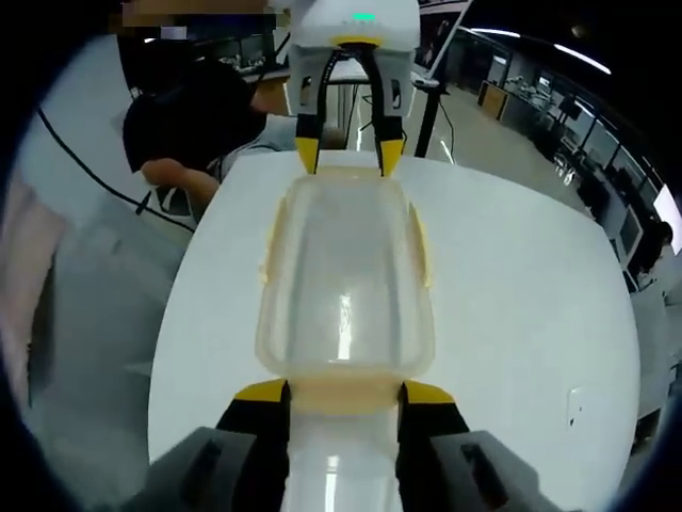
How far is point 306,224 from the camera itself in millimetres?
184

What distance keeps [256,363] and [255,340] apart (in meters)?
0.024

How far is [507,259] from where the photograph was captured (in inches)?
10.60

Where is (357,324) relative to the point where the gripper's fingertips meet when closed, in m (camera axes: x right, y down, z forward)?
(0.001, -0.015, 0.045)

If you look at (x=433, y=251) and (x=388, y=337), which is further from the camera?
(x=433, y=251)

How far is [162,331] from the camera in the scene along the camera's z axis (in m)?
0.210

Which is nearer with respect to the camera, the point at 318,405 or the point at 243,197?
the point at 318,405

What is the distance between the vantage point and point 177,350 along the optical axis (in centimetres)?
20.0

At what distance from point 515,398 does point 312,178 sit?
0.330m

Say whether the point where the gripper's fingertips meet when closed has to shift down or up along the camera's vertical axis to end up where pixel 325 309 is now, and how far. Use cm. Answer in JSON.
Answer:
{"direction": "up", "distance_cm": 2.7}

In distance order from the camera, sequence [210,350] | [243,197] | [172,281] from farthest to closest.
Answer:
[243,197] > [172,281] > [210,350]

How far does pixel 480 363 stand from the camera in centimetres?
20.1

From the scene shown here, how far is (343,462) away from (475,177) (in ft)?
1.662

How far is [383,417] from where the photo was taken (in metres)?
0.178

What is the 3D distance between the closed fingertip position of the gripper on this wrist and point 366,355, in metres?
0.039

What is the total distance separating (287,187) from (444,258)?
25.6cm

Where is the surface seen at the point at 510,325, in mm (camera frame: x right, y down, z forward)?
(213, 66, 220)

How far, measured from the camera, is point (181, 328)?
214 mm

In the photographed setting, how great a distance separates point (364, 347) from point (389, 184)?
145 millimetres

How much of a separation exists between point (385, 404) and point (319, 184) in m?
0.180

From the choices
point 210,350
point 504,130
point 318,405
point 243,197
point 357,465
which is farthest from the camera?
point 504,130

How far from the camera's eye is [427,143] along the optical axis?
0.563 m

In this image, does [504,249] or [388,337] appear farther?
[504,249]

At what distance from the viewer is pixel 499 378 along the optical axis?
19.0 centimetres

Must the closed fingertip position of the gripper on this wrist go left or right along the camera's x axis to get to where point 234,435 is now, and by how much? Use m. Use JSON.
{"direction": "left", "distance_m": 0.047}

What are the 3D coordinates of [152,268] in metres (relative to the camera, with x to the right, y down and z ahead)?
(-0.265, -0.008, 0.232)

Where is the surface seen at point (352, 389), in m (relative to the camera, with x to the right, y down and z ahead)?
(0.005, 0.059, 0.104)
